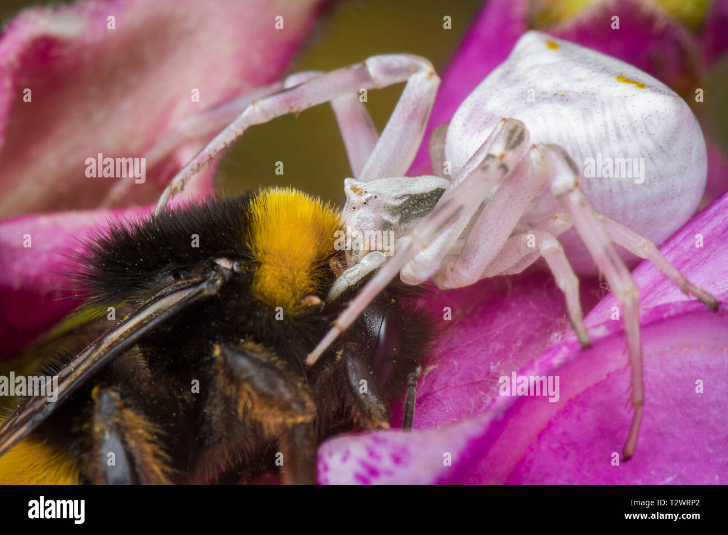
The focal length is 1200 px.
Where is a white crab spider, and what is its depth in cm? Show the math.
Location: (507, 176)
Endpoints: (205, 149), (703, 188)
Apparent span = sqrt((703 - 205)^2 + (188 - 149)^2) = 500 px
Real span ≈ 1.2 cm
Distance = focal length * real span / apparent span = 1200 * 1.2 / 500 = 2.9 cm
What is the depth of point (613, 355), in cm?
2.6
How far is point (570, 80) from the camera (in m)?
0.03
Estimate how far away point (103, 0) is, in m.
0.04
